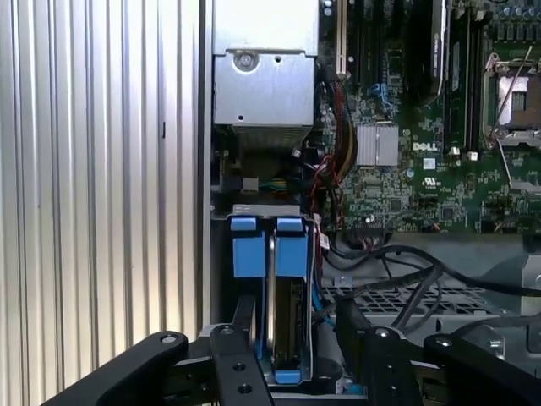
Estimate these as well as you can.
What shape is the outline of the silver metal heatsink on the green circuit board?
Roughly square
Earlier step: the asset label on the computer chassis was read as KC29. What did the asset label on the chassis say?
KC29
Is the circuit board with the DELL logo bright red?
No, it's green
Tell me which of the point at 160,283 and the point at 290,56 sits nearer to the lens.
point at 290,56
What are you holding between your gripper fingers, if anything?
Nothing that can be seen
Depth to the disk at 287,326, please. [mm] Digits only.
229
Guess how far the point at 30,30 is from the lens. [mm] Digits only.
365
